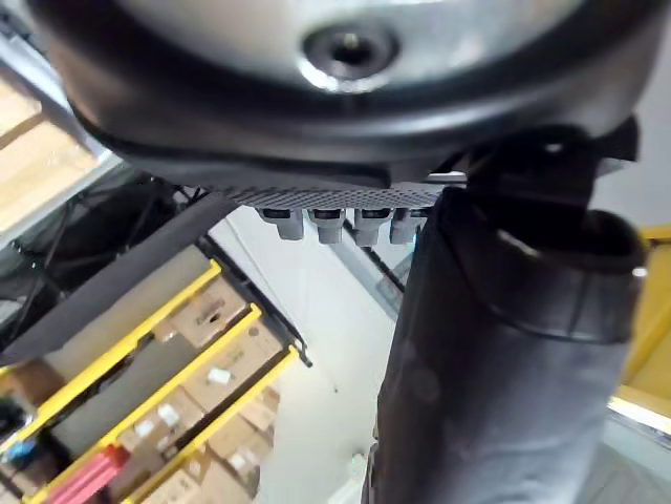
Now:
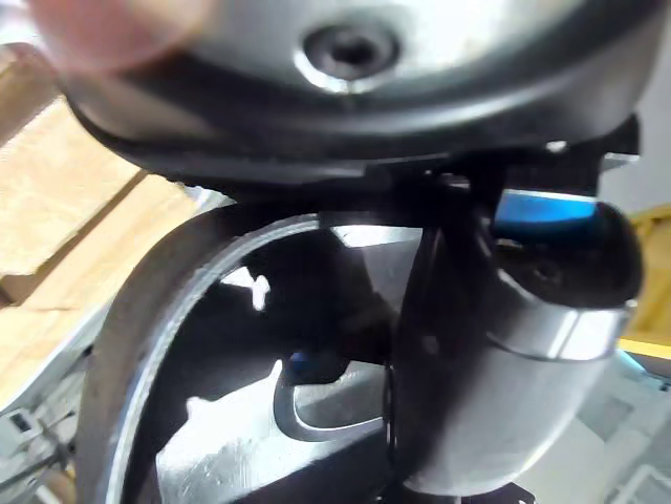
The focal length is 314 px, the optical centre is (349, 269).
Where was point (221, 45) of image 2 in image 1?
on the gripper
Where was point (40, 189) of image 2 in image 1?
out of view
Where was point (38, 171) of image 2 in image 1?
out of view
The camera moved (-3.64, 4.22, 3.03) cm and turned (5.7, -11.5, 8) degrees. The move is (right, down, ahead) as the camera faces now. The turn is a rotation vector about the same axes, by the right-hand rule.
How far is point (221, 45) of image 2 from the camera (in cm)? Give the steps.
In image 1: it moves with the camera, so can't triangulate
Depth by eye ≈ 3.9 cm
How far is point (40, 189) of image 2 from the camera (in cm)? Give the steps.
In image 1: out of view, so can't triangulate
Depth by eye ≈ 33.8 cm
